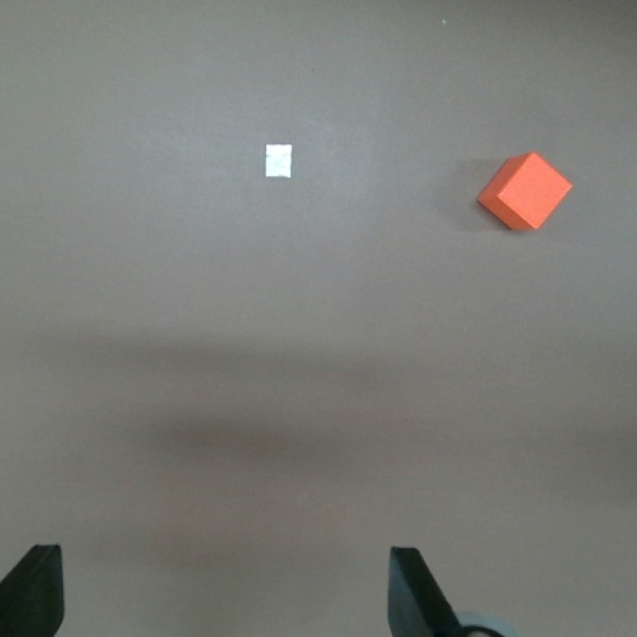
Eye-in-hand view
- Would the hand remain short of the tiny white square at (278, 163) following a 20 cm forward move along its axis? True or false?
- true
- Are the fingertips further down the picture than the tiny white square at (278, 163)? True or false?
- true
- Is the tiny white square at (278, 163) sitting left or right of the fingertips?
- right
